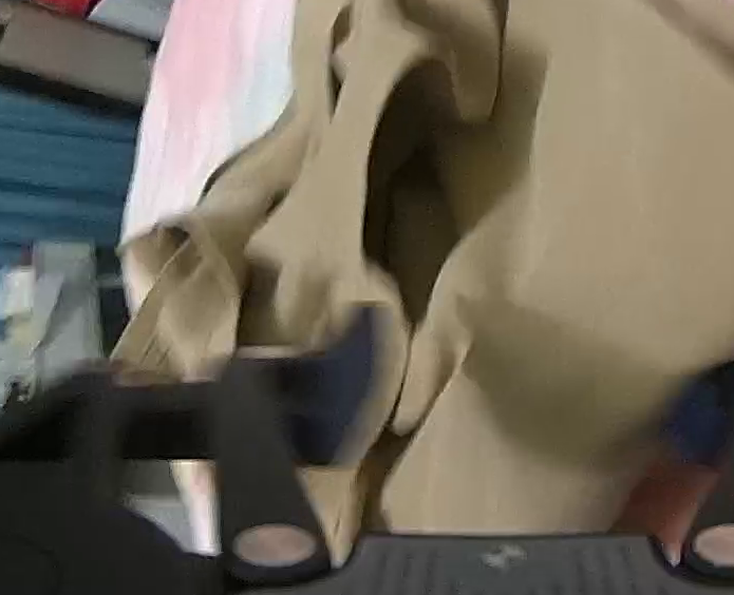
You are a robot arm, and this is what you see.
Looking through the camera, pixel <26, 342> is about 73.9in away.
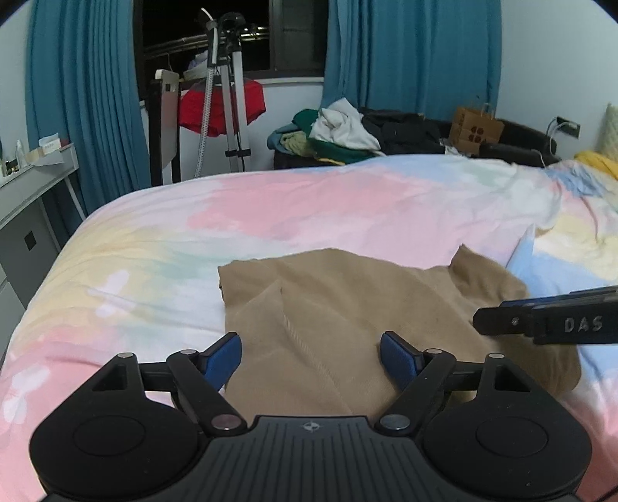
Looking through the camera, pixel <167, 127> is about 32.5in away.
